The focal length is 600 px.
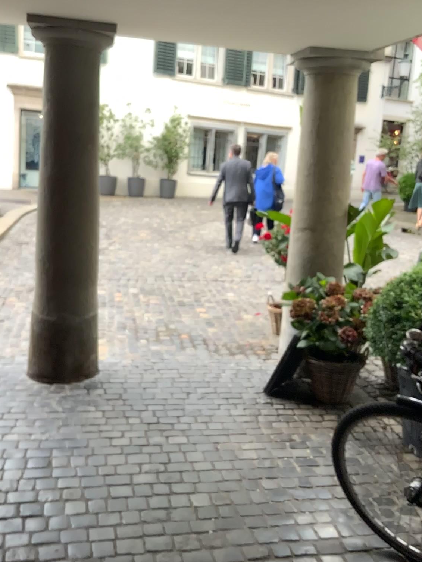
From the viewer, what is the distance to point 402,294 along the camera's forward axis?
294 centimetres

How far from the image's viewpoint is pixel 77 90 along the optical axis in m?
3.54

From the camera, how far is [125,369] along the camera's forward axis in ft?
13.4

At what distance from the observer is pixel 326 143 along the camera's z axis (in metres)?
3.87

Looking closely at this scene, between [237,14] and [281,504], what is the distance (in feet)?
7.70

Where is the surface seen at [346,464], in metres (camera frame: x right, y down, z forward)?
(0.63, 0.86, 2.81)

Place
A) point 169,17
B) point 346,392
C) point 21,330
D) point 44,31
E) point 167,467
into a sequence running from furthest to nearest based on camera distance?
point 21,330 → point 346,392 → point 44,31 → point 169,17 → point 167,467

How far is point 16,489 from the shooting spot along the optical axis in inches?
100

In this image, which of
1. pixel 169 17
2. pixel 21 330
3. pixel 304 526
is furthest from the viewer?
pixel 21 330

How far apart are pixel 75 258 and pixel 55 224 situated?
0.24 meters

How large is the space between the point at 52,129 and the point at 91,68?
44cm

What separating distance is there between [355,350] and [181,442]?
1.21m

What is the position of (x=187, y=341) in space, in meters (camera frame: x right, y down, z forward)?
(-0.19, 0.47, 4.70)

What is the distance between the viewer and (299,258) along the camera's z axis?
13.3 ft

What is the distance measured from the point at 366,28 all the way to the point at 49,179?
1998 mm

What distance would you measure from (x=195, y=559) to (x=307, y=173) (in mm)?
2557

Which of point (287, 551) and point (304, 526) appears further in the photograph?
point (304, 526)

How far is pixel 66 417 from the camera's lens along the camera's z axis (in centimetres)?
327

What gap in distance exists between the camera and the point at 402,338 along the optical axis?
2.86 meters

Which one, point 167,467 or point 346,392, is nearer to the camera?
point 167,467

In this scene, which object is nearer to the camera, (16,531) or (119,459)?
(16,531)

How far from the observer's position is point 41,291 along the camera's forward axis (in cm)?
374

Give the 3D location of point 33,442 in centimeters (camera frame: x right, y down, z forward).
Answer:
(-87, 79, 296)
